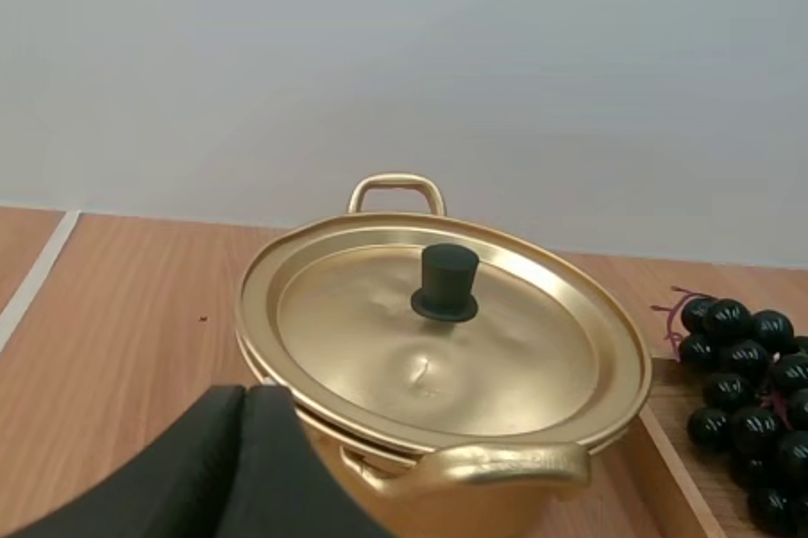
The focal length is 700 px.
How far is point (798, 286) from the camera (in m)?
0.495
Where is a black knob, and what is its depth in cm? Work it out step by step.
Position in the image: (446, 281)
Edges: (445, 243), (445, 320)
Apparent span = 320 - 243 = 77 px
Actual span: about 3.1 cm
Depth = focal length * actual span / apparent span = 700 * 3.1 / 77 = 28.2 cm
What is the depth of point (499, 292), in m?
0.309
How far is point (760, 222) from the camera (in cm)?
50.0
